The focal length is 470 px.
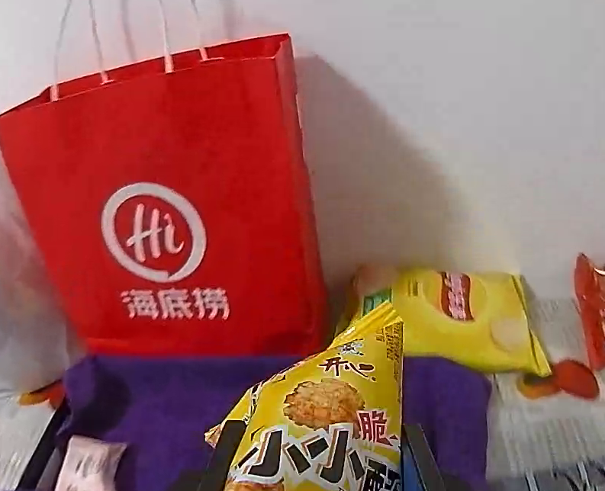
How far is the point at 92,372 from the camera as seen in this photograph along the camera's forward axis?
1.262ft

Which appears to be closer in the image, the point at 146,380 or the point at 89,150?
the point at 89,150

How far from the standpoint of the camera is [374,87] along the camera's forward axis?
37.7 cm

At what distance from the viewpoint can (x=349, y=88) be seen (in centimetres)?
38.0

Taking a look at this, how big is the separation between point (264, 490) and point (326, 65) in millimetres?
351

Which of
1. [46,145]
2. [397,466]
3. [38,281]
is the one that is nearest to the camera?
[397,466]

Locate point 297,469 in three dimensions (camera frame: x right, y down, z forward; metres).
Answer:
(-0.001, 0.044, 0.085)

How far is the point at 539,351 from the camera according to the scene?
36.8cm

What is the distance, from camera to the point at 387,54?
361mm

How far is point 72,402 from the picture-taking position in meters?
0.35

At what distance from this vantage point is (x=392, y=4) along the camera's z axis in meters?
0.34

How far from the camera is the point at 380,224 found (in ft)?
1.46

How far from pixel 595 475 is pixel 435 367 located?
0.15m

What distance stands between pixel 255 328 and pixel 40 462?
214 mm

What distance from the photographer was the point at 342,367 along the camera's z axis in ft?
0.37

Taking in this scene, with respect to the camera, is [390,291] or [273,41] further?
[390,291]

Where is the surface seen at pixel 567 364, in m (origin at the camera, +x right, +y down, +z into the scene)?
(0.246, 0.104, 0.377)

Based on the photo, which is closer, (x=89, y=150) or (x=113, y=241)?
(x=89, y=150)

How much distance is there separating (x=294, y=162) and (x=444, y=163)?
0.554 ft

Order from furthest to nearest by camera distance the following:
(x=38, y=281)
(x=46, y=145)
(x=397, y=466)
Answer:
(x=38, y=281) → (x=46, y=145) → (x=397, y=466)

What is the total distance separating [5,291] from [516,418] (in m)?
0.46

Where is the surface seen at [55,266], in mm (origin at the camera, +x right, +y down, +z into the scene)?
(-211, 12, 364)

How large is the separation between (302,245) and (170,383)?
179mm
